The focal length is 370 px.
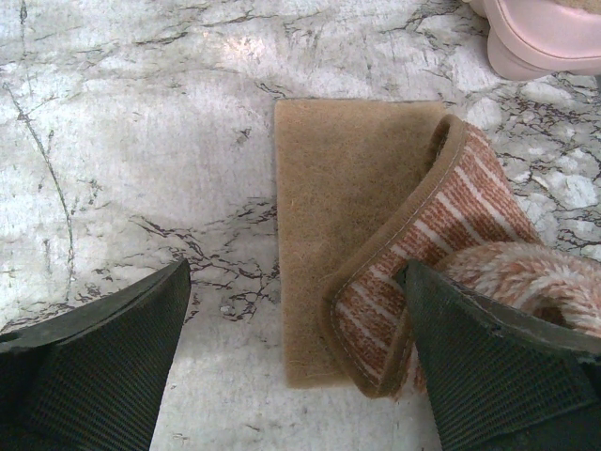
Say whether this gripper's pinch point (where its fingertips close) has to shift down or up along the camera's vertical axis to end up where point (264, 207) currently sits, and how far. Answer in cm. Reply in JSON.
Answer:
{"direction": "up", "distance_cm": 2.9}

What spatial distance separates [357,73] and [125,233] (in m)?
0.162

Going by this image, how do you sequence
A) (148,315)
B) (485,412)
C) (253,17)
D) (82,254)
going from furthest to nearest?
(253,17)
(82,254)
(148,315)
(485,412)

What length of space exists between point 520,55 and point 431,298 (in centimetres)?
15.9

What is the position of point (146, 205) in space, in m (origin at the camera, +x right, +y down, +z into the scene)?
(-0.080, -0.011, 0.188)

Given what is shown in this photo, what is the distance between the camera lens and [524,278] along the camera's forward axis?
0.129m

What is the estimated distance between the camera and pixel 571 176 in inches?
8.70

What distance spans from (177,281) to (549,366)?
112 millimetres

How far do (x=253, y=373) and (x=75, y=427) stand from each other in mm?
102

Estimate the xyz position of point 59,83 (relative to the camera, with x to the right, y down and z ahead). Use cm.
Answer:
(-13.5, -8.0, 20.3)

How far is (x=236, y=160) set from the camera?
200 millimetres

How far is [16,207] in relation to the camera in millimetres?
181

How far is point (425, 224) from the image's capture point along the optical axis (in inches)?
5.66

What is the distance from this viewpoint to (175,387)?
165 mm

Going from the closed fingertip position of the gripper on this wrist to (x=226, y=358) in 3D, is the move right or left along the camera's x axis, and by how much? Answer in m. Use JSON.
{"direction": "left", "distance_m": 0.030}

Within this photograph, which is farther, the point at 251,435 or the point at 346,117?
the point at 346,117

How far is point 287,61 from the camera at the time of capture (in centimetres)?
22.3

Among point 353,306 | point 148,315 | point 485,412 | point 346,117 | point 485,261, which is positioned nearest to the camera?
point 485,412

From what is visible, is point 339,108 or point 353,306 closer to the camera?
point 353,306

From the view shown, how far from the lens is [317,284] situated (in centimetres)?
18.0

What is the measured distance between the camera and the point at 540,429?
68mm

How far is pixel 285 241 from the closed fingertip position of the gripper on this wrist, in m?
0.040

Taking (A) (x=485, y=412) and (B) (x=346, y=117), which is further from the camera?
(B) (x=346, y=117)

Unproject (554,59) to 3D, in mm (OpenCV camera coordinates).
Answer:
(132, -88, 191)

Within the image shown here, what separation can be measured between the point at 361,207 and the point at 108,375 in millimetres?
138

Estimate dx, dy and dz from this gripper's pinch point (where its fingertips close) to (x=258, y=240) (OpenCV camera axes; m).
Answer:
(-0.017, -0.012, 0.040)
